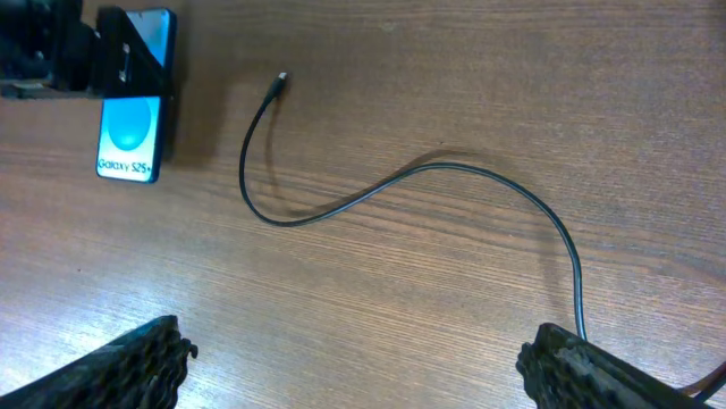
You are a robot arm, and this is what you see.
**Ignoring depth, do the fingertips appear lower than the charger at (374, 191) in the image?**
yes

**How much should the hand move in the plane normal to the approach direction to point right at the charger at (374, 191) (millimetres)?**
11 mm to the right; 48 mm down

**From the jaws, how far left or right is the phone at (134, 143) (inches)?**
8.2 in to the left

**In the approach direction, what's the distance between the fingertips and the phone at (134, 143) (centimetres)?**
25.4 cm

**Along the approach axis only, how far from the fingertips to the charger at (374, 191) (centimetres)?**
21.3 cm

